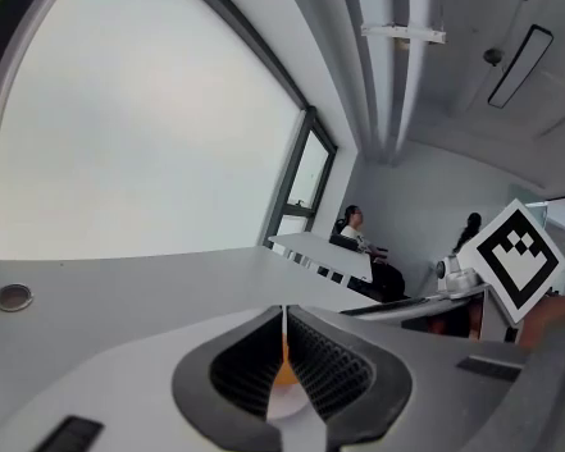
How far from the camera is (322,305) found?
499 mm

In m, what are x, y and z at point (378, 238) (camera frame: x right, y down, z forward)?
(1.485, 0.213, 2.819)

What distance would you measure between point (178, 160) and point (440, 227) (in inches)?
127.74

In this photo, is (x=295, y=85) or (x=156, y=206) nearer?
(x=156, y=206)

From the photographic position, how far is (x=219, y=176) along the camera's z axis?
98.9 cm

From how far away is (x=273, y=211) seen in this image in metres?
1.51

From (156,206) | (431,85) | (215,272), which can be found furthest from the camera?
(431,85)

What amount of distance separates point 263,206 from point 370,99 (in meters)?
1.36

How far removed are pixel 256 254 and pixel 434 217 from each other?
2.91 meters

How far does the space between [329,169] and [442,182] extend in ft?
6.09

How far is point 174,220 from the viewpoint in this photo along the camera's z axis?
856 mm

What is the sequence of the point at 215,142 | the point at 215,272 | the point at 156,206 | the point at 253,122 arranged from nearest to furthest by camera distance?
the point at 215,272 → the point at 156,206 → the point at 215,142 → the point at 253,122

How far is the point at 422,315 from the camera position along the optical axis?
0.12 metres

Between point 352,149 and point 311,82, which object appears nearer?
point 311,82

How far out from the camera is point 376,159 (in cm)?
272.0

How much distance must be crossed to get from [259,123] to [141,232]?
0.88 m

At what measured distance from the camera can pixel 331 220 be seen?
2.19 meters

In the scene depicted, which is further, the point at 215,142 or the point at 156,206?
the point at 215,142

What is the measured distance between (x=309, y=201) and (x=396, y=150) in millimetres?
1276

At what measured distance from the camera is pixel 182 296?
356mm

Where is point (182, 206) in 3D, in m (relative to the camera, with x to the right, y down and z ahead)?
(-0.478, -0.087, 0.864)

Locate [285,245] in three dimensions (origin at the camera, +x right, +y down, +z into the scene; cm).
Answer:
(1.4, 11.0, 109.8)

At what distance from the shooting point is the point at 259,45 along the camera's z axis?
74.0 centimetres
